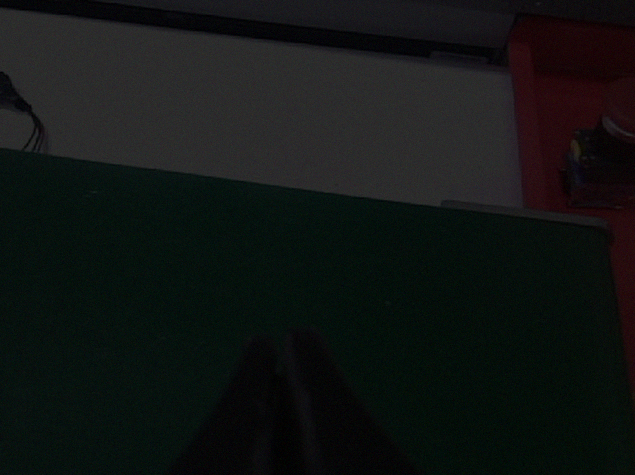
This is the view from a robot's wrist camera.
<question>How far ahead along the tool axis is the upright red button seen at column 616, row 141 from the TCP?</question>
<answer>approx. 25.8 centimeters</answer>
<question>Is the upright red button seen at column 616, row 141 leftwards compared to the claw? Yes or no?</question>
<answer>no</answer>
